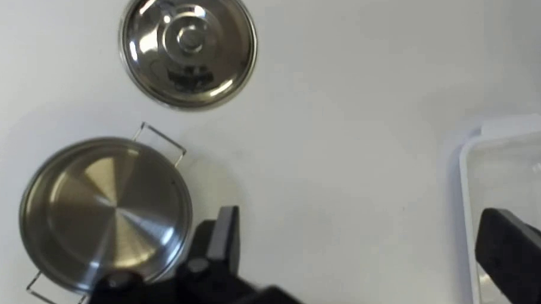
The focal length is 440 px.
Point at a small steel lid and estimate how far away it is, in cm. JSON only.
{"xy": [188, 32], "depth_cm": 30.4}
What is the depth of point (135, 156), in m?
0.27
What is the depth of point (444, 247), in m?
0.36
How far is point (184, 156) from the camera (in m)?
0.31
